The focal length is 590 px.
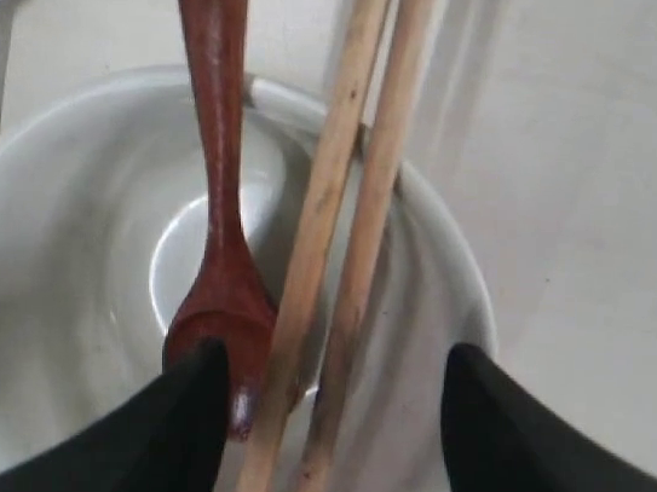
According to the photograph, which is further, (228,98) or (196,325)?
(196,325)

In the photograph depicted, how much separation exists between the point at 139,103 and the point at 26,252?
0.052 meters

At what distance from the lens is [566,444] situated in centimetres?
8.2

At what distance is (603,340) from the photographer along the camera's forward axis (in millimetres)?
177

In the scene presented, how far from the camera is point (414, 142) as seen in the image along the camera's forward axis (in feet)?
0.558

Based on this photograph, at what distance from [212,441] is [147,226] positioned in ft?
0.295

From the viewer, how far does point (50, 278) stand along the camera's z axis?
0.164 metres

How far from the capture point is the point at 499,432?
90mm

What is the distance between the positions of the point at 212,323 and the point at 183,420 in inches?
2.82

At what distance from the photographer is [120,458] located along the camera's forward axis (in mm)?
75

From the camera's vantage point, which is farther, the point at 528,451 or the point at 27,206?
the point at 27,206

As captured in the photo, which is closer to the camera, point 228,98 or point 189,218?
point 228,98

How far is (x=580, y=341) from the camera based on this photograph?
0.583 ft

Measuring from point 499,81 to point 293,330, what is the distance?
8.8 cm

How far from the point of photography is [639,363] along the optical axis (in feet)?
0.580

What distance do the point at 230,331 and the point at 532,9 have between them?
0.117m

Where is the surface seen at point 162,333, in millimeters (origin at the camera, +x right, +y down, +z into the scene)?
(-53, 28, 190)

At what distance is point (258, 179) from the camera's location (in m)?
0.173

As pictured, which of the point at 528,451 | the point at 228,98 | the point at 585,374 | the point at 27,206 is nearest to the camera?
the point at 528,451

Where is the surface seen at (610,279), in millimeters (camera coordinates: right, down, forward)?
(80, 10, 172)

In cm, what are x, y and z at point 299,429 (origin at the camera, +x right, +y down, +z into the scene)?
(-0.9, 5.7, 18.6)

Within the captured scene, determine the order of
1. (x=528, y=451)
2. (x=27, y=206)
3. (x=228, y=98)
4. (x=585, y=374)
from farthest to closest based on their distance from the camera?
(x=585, y=374)
(x=27, y=206)
(x=228, y=98)
(x=528, y=451)

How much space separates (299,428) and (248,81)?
112 mm
